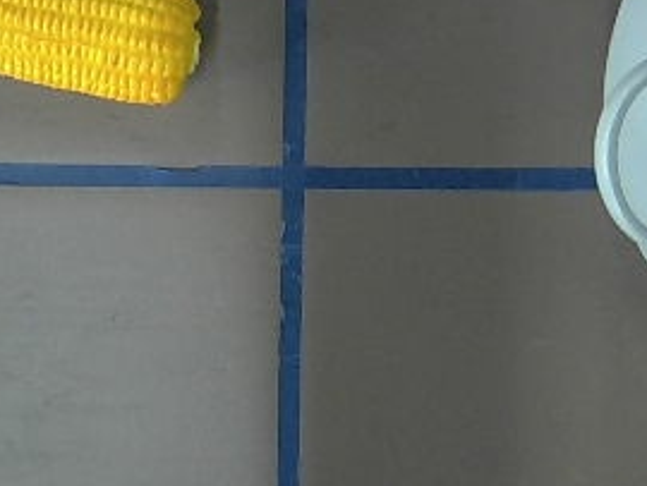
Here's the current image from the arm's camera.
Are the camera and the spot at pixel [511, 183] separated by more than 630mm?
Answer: No.
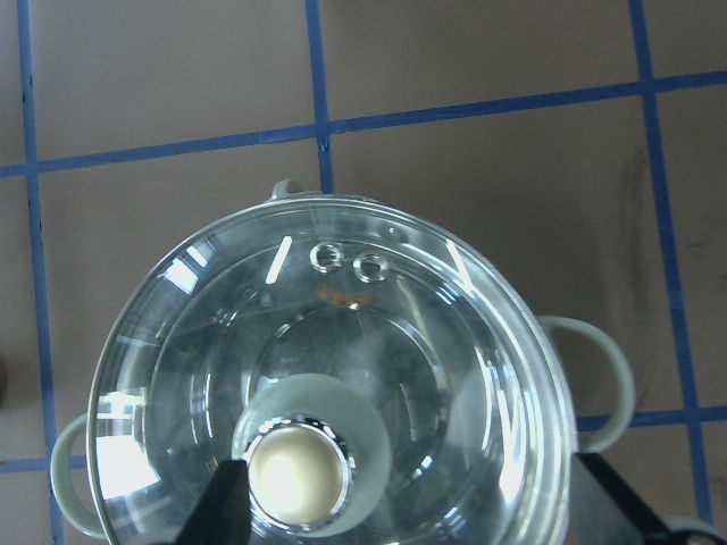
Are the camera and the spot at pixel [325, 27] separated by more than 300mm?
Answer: Yes.
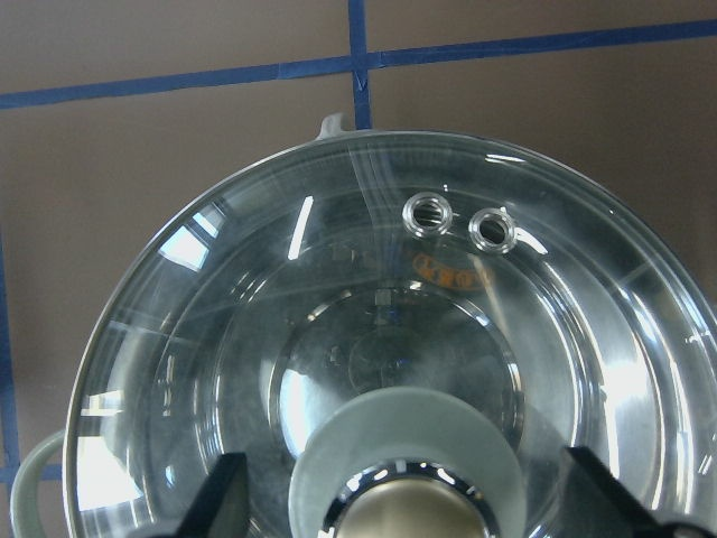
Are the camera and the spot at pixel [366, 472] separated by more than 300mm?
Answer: No.
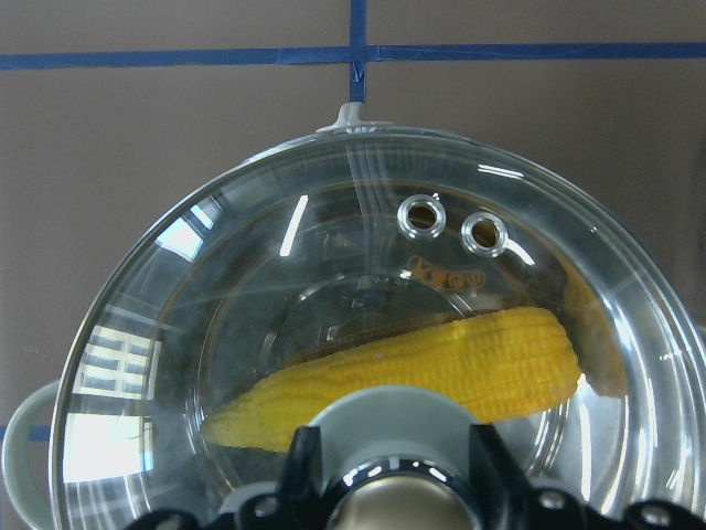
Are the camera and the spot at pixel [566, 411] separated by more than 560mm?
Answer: No.
